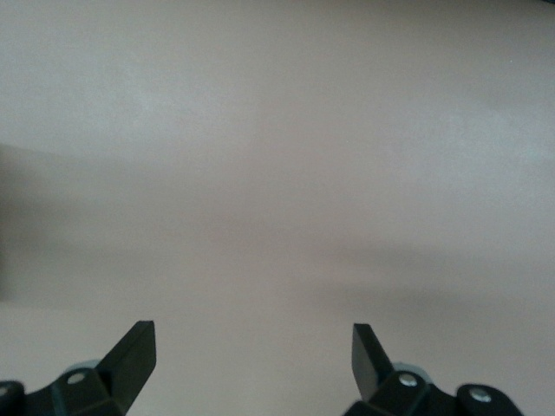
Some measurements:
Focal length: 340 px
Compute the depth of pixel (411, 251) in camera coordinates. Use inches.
about 21.0in

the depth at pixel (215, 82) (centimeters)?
about 50.0cm

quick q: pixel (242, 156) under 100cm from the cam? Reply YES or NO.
YES

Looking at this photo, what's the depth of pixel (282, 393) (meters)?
about 0.565m

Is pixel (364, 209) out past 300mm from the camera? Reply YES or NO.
YES

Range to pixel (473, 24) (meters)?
about 0.488m

